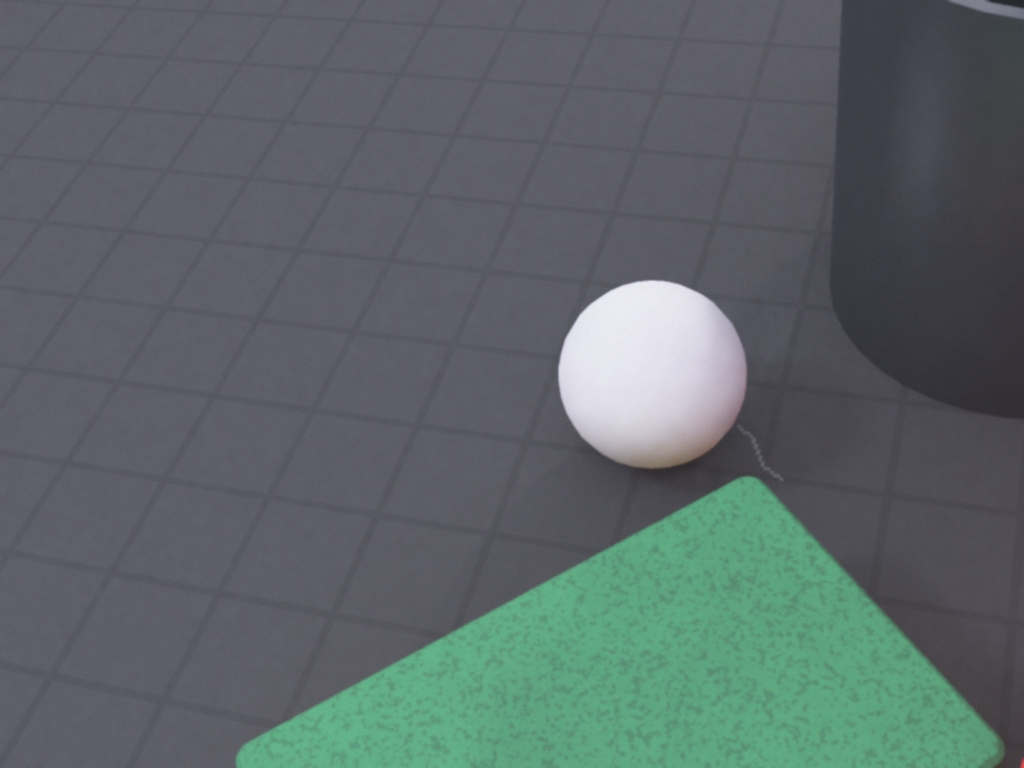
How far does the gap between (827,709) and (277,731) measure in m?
0.092

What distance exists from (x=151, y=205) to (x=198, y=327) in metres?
0.056

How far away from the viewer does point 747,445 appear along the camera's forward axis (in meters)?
0.312

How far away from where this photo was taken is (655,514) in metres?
0.303

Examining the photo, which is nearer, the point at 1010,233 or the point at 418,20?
the point at 1010,233

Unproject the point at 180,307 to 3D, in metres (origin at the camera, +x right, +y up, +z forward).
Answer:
(-0.086, 0.020, 0.369)

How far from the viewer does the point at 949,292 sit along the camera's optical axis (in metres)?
0.290

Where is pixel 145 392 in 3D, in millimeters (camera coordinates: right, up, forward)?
(-90, -2, 349)

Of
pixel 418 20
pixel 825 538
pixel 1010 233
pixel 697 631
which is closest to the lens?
pixel 697 631

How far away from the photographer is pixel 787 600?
0.810ft

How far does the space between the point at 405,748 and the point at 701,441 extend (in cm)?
9.3

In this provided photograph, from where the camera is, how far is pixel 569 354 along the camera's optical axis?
296 mm

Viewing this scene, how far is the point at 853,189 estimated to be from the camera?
300 mm

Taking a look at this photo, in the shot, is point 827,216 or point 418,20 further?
point 418,20

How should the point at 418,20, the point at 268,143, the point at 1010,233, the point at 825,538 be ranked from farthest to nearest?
the point at 418,20 → the point at 268,143 → the point at 825,538 → the point at 1010,233

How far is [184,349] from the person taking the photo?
0.357 meters

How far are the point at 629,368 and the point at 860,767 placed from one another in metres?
0.093

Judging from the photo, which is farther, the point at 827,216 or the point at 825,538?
the point at 827,216

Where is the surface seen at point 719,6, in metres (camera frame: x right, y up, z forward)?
(0.063, 0.114, 0.431)

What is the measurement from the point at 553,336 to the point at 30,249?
0.505ft

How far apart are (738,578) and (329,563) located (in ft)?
0.315

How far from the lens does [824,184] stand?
1.209ft

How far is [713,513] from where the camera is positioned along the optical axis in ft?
0.859
